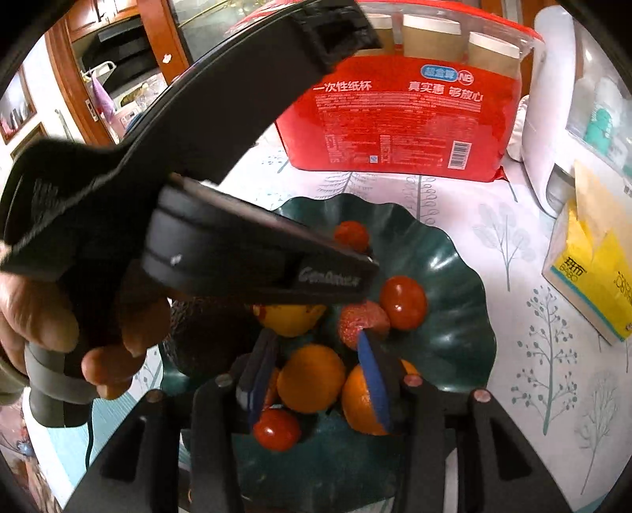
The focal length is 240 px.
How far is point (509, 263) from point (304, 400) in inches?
8.08

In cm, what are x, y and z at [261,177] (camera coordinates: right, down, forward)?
(-7.6, -12.8, 30.5)

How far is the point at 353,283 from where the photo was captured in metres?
0.080

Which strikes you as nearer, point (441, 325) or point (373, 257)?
point (441, 325)

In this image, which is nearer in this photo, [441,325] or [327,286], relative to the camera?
[327,286]

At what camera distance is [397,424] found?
63mm

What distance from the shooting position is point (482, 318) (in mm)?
128

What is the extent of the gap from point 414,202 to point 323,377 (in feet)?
0.643

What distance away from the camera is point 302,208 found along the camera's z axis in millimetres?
214

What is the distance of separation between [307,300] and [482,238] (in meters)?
0.206

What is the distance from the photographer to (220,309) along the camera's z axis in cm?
13.1

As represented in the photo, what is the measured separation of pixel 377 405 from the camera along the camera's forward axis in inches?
3.10

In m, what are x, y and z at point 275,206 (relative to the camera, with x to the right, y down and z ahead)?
(-0.047, -0.073, 0.261)

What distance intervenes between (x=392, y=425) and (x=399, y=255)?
141 mm

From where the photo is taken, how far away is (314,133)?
23.3 centimetres

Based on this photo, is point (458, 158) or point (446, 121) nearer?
point (446, 121)

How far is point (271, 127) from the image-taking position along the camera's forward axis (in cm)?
33.4

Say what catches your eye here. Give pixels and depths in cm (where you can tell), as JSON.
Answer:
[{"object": "red paper-cup pack", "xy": [403, 126], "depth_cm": 20.1}, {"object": "dark green scalloped plate", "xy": [454, 276], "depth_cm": 15.2}, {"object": "pink fruit", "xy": [362, 322], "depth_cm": 13.4}, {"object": "dark avocado", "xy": [205, 339], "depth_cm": 12.1}, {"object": "yellow tissue box", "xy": [589, 272]}]
